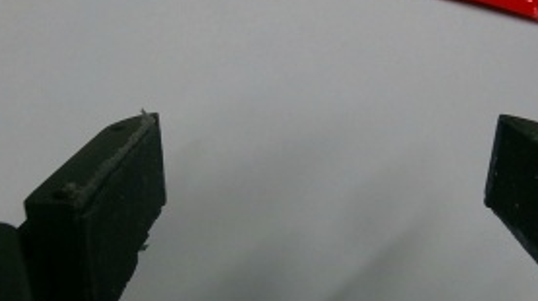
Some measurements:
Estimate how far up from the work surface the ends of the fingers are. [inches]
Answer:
1.7 inches
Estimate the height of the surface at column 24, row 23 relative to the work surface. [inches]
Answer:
0.0 inches
